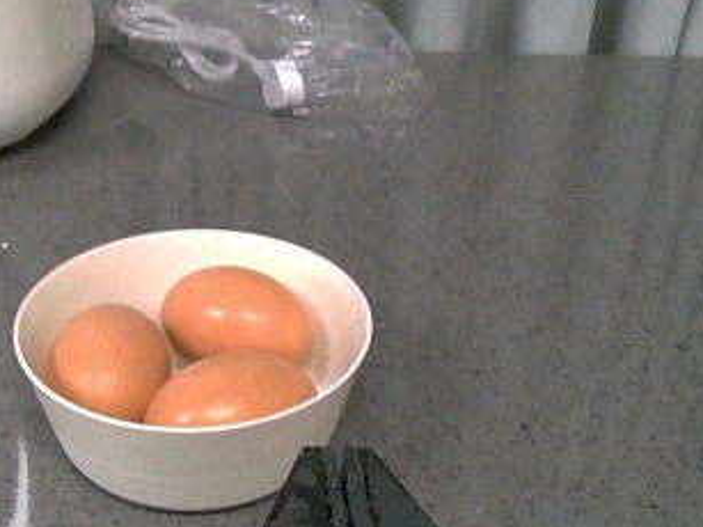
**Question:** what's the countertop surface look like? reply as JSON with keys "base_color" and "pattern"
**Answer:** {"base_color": "grey", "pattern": "speckled"}

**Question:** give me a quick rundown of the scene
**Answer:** A pale bowl holding three brown eggs sits on a grey speckled counter, with dark gripper tips at the bottom edge. Behind it there's a clear plastic bag with a white cable in it, and part of a pale rounded object shows at the upper left. Most of the right side of the counter is empty.

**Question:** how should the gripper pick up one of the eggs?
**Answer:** Close slowly around its sides with light force, since the shell can crack easily.

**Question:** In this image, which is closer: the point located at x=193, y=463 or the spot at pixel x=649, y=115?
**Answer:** The point located at x=193, y=463

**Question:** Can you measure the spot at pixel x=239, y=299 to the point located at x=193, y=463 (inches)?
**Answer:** Approximately 3.1 inches

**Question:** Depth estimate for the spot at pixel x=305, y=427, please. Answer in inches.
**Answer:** Approximately 10.8 inches

